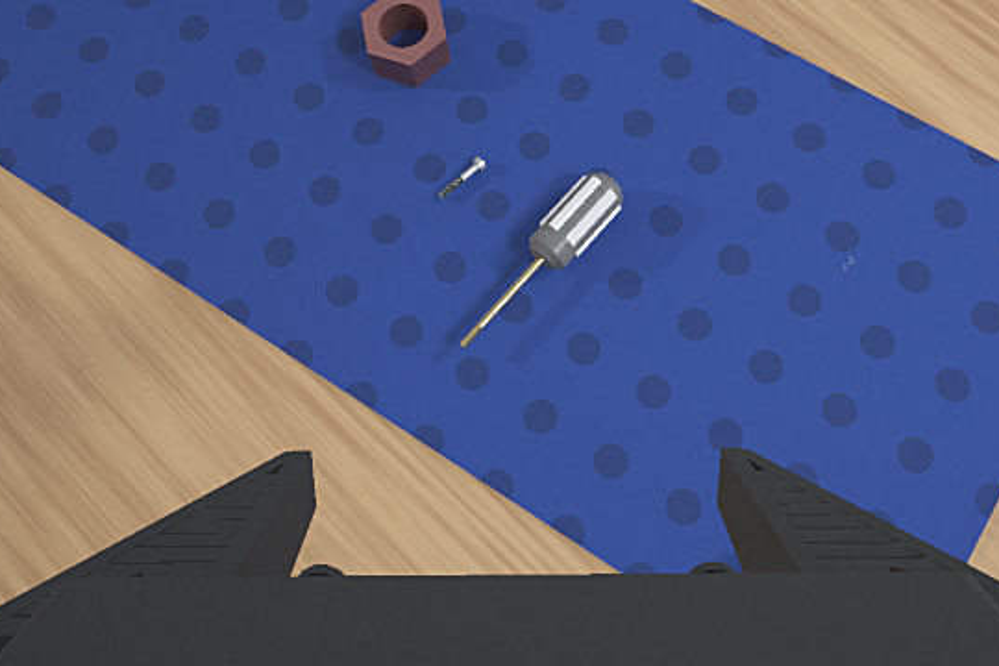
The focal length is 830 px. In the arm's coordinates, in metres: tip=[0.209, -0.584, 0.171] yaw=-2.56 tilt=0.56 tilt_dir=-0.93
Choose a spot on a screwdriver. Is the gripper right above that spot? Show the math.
Screwdriver: pixel (565, 234)
Where the gripper would land: (535, 512)
Offset right in the image ≈ 0.013 m
Offset up in the image ≈ 0.100 m
Image right, in the arm's axes = (cos(yaw), sin(yaw)) = (cos(-2.56), sin(-2.56)) = (-0.836, -0.549)
Image up, in the arm's axes = (-sin(yaw), cos(yaw)) = (0.549, -0.836)
Move = offset right × image right + offset up × image up = 0.013 × (-0.836, -0.549) + 0.100 × (0.549, -0.836) = (0.044, -0.091) m
Goal = tip + move = (0.209, -0.584) + (0.044, -0.091) = (0.253, -0.675) m
Distance to move = √(0.044² + (-0.091)²) = 0.101 m
Lined up (within 0.02 m)? 0.101 ≥ 0.02, so no
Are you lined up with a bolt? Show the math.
Bolt: pixel (465, 176)
Where the gripper would land: (535, 512)
Offset right in the image ≈ -0.026 m
Offset up in the image ≈ 0.130 m
Image right, in the arm's axes = (cos(yaw), sin(yaw)) = (cos(-2.56), sin(-2.56)) = (-0.836, -0.549)
Image up, in the arm's axes = (-sin(yaw), cos(yaw)) = (0.549, -0.836)
Move = offset right × image right + offset up × image up = -0.026 × (-0.836, -0.549) + 0.130 × (0.549, -0.836) = (0.093, -0.094) m
Goal = tip + move = (0.209, -0.584) + (0.093, -0.094) = (0.302, -0.678) m
Distance to move = √(0.093² + (-0.094)²) = 0.132 m
Lined up (within 0.02 m)? 0.132 ≥ 0.02, so no
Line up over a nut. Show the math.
Nut: pixel (411, 60)
Where the gripper would land: (535, 512)
Offset right in the image ≈ -0.046 m
Offset up in the image ≈ 0.175 m
Image right, in the arm's axes = (cos(yaw), sin(yaw)) = (cos(-2.56), sin(-2.56)) = (-0.836, -0.549)
Image up, in the arm's axes = (-sin(yaw), cos(yaw)) = (0.549, -0.836)
Move = offset right × image right + offset up × image up = -0.046 × (-0.836, -0.549) + 0.175 × (0.549, -0.836) = (0.135, -0.121) m
Goal = tip + move = (0.209, -0.584) + (0.135, -0.121) = (0.344, -0.705) m
Distance to move = √(0.135² + (-0.121)²) = 0.181 m
Lined up before moving (within 0.02 m)? 0.181 ≥ 0.02, so no
